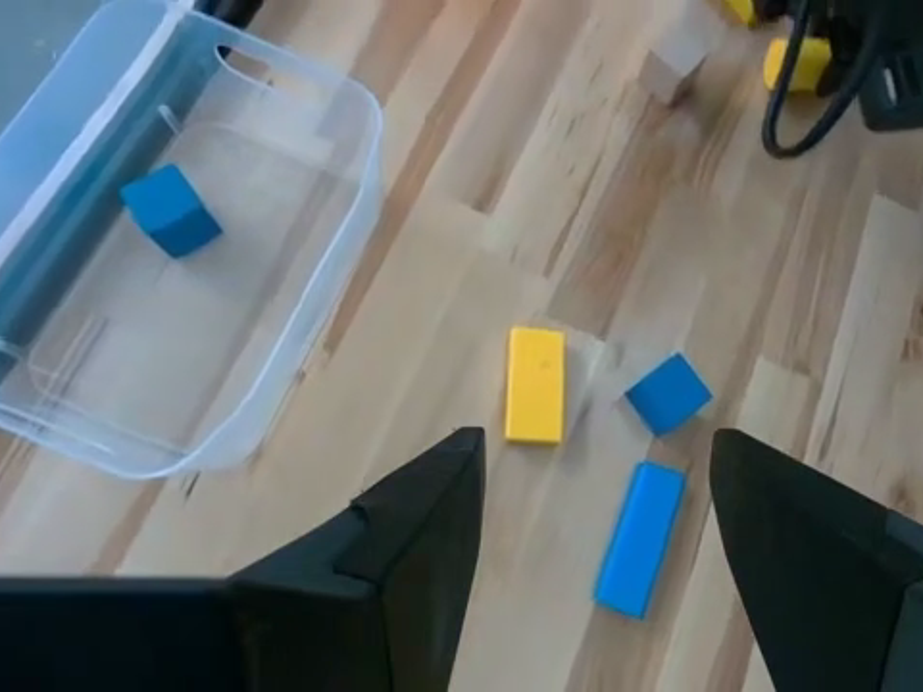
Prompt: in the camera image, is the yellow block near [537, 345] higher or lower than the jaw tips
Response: higher

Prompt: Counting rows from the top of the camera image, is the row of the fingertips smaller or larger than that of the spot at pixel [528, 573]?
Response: smaller

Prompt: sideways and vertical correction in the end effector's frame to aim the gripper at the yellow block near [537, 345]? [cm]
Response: 1.9 centimetres to the left, then 5.6 centimetres down

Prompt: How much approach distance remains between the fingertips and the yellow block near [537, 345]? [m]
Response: 0.221 metres

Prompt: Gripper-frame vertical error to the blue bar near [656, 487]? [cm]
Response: 12.2 centimetres down

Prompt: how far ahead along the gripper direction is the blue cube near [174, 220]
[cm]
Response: 21.2 centimetres

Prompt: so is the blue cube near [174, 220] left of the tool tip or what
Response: yes

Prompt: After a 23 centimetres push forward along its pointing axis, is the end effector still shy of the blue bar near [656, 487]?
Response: no

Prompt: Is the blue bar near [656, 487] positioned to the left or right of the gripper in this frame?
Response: right

